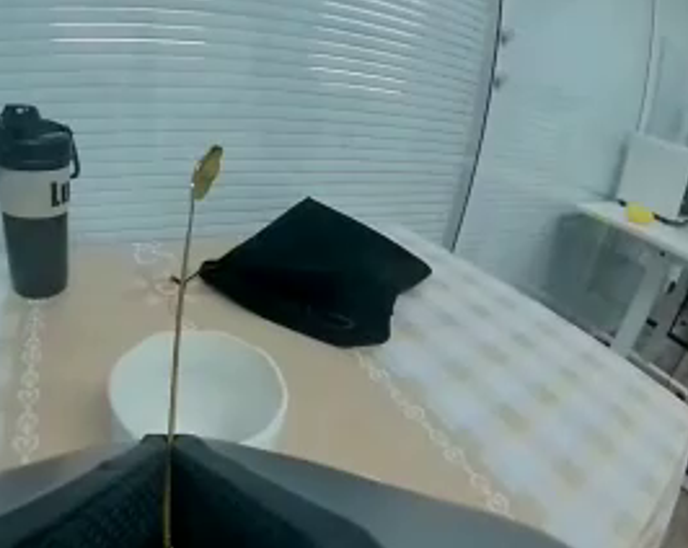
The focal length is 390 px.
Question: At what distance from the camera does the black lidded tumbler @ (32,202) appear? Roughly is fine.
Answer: 29 centimetres

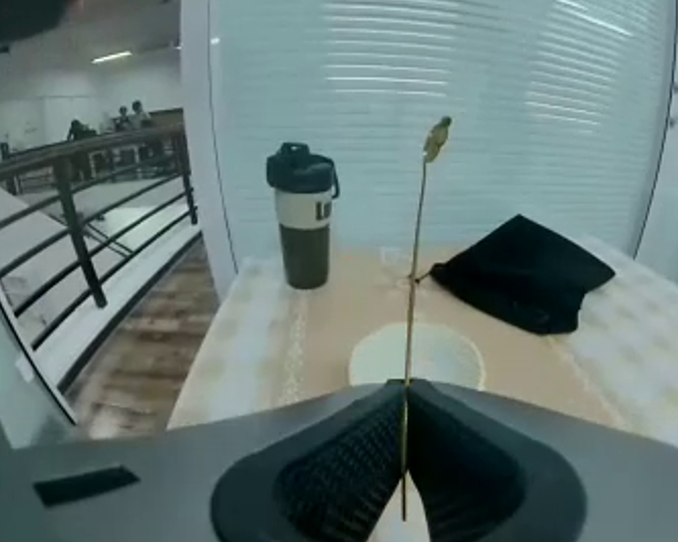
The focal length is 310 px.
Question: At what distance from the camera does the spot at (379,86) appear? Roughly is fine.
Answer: 50 centimetres

